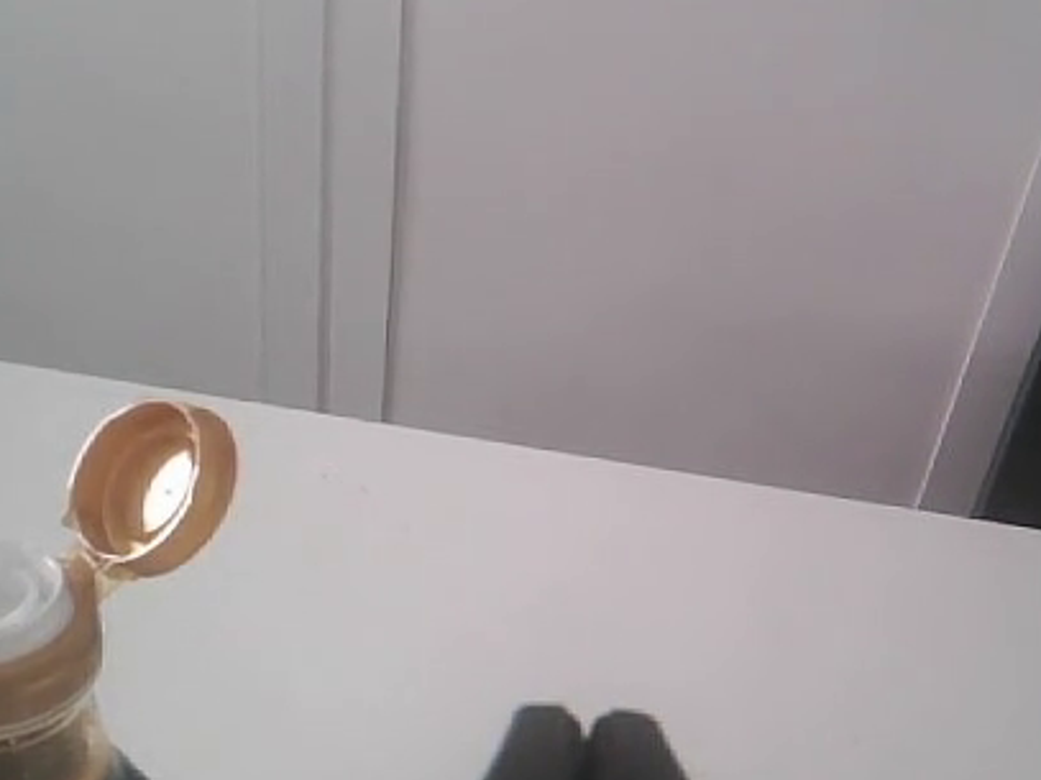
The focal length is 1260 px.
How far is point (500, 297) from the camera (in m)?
1.13
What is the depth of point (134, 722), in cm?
55.6
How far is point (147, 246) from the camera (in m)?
1.15
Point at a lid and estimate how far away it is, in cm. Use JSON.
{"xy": [154, 479], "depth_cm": 27.9}
